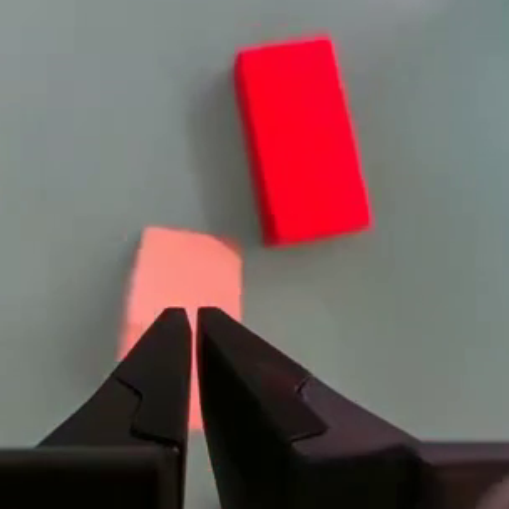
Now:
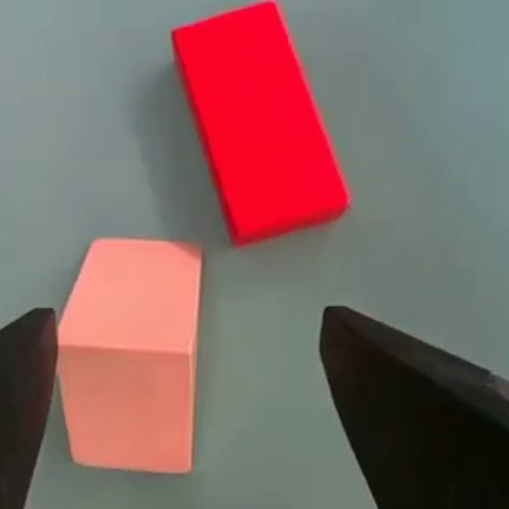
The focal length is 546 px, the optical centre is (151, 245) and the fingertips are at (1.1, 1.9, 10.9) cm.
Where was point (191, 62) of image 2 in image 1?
[253, 85]
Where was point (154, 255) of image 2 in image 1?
[200, 247]
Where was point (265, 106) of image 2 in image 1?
[312, 132]
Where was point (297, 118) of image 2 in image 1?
[338, 146]
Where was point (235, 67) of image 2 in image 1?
[290, 94]
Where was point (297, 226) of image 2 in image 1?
[325, 236]
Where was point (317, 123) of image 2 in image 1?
[355, 152]
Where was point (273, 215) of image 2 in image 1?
[308, 226]
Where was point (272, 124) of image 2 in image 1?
[316, 148]
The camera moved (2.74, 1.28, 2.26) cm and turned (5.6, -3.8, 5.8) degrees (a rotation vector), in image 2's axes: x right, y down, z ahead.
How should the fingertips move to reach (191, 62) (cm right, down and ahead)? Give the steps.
Match in image 1: (253, 85)
Lens distortion: small
Corrected for the turn = (253, 85) rotated by (-5.6, 3.8, -5.8) degrees = (274, 129)
Shift in x = 274 - 191 = 83 px
Pixels from centre = 274 - 151 = 123 px
Depth = (focal length × move right - pixels from centre × move ahead) / shift = (546 × 2.74 - 123 × 2.26) / 83 = (1496.04 - 277.98) / 83 = 1218.06 / 83 = 14.7 cm
Right of the camera = (x - centre x) × depth / focal length = (191 - 151) × 14.7 / 546 = 1.1 cm
Down from the camera = (y - centre y) × depth / focal length = (62 - 245) × 14.7 / 546 = -4.9 cm
Offset = (right, down, depth) - fingertips = (1.1, -4.9, 14.7) - (1.1, 1.9, 10.9) = (0.0, -6.8, 3.8) cm
Between the fingers? no
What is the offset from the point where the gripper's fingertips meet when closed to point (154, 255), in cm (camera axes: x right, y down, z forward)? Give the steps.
Match in image 1: (200, 247)
Lens distortion: small
Corrected for the turn = (200, 247) rotated by (-5.6, 3.8, -5.8) degrees = (240, 294)
Shift in x = 240 - 154 = 86 px
Pixels from centre = 240 - 151 = 89 px
Depth = (focal length × move right - pixels from centre × move ahead) / shift = (546 × 2.74 - 89 × 2.26) / 86 = (1496.04 - 201.14) / 86 = 1294.9 / 86 = 15.1 cm
Right of the camera = (x - centre x) × depth / focal length = (154 - 151) × 15.1 / 546 = 0.1 cm
Down from the camera = (y - centre y) × depth / focal length = (255 - 245) × 15.1 / 546 = 0.3 cm
Offset = (right, down, depth) - fingertips = (0.1, 0.3, 15.1) - (1.1, 1.9, 10.9) = (-1.0, -1.6, 4.2) cm
Between the fingers? no
